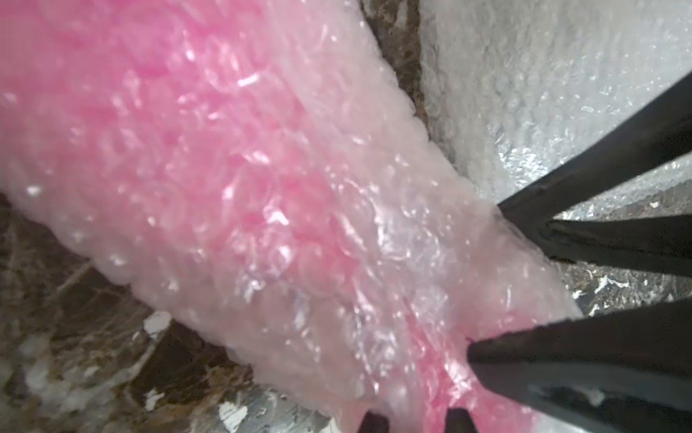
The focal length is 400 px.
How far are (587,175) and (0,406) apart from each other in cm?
17.3

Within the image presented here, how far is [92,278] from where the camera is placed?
0.469 ft

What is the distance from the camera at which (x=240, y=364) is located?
15.3cm

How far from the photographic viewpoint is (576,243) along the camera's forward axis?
0.111 metres

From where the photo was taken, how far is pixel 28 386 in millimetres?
137

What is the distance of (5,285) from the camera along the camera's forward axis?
137mm

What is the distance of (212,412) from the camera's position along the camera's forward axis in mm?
150

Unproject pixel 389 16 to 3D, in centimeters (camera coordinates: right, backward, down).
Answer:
(2.1, -18.3, -8.7)

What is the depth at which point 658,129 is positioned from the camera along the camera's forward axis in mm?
82

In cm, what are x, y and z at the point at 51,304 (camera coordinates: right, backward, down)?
(-8.6, -14.0, 2.4)

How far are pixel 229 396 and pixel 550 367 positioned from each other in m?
0.114

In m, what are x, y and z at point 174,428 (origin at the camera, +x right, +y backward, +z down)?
(-0.054, -0.147, 0.065)

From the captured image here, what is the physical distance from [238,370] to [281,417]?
23 mm

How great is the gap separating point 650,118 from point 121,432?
0.174 m

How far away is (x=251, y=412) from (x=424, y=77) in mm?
147

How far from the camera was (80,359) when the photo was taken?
141 mm

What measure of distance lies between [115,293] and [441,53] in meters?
0.154

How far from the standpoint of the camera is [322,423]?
0.161m
